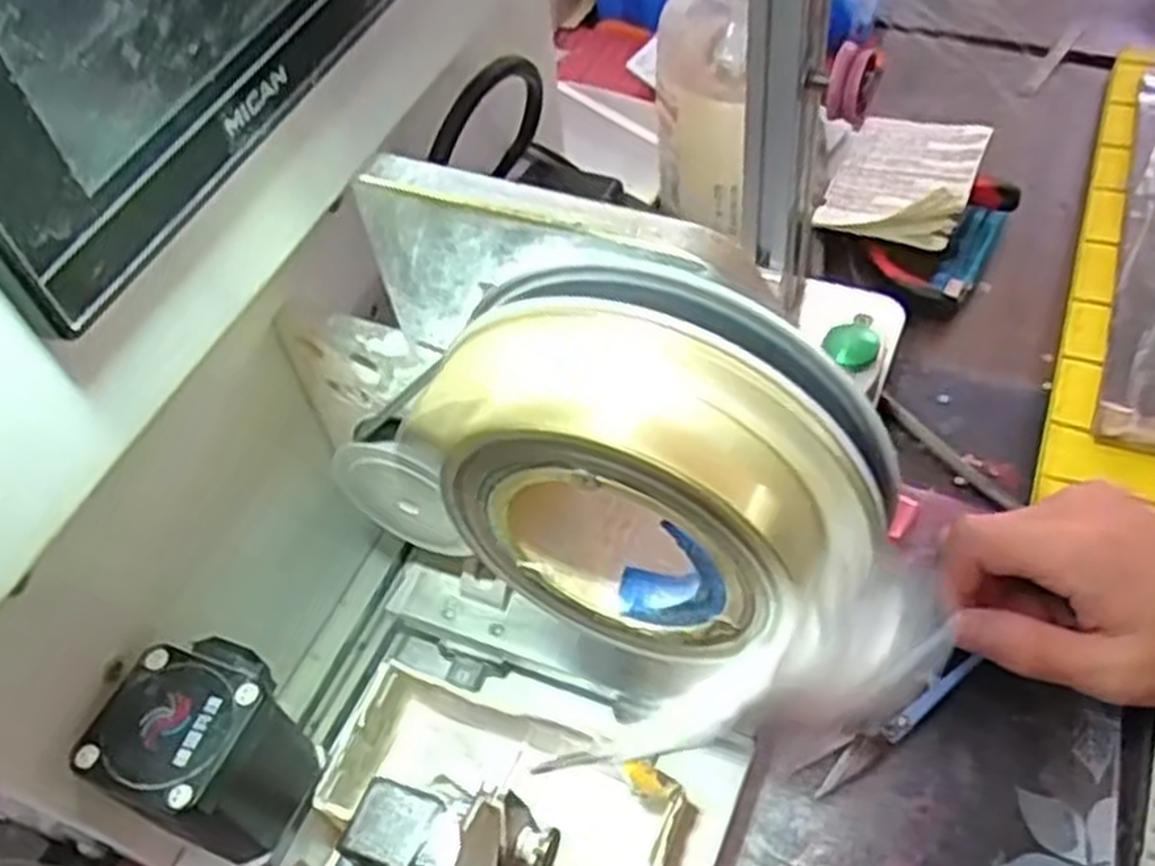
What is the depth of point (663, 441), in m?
0.222
